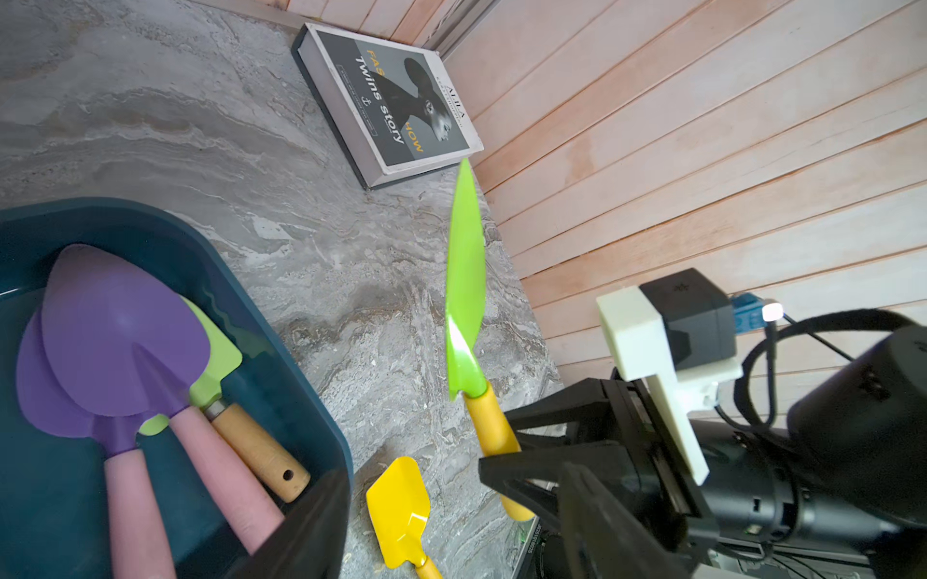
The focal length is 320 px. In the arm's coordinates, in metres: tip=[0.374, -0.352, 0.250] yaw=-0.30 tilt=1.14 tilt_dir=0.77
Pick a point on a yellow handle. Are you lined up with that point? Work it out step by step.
Yellow handle: pixel (494, 431)
Going straight down, the gripper lands at: (247, 473)
Offset right in the image ≈ 0.075 m
Offset up in the image ≈ 0.019 m
Image right, in the arm's axes = (cos(yaw), sin(yaw)) = (cos(-0.30), sin(-0.30)) = (0.955, -0.296)
Image up, in the arm's axes = (-sin(yaw), cos(yaw)) = (0.296, 0.955)
Move = offset right * image right + offset up * image up = 0.075 * (0.955, -0.296) + 0.019 * (0.296, 0.955) = (0.077, -0.004) m
Goal = tip + move = (0.374, -0.352) + (0.077, -0.004) = (0.451, -0.356) m
Distance to move = sqrt(0.077^2 + (-0.004)^2) = 0.077 m
Lined up (within 0.02 m)? 0.077 >= 0.02, so no
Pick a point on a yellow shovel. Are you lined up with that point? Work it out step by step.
Yellow shovel: pixel (397, 495)
Going straight down, the gripper lands at: (247, 473)
Offset right in the image ≈ 0.148 m
Offset up in the image ≈ -0.021 m
Image right, in the arm's axes = (cos(yaw), sin(yaw)) = (cos(-0.30), sin(-0.30)) = (0.955, -0.296)
Image up, in the arm's axes = (-sin(yaw), cos(yaw)) = (0.296, 0.955)
Move = offset right * image right + offset up * image up = 0.148 * (0.955, -0.296) + (-0.021) * (0.296, 0.955) = (0.135, -0.064) m
Goal = tip + move = (0.374, -0.352) + (0.135, -0.064) = (0.509, -0.416) m
Distance to move = sqrt(0.135^2 + (-0.064)^2) = 0.149 m
Lined up (within 0.02 m)? 0.149 >= 0.02, so no
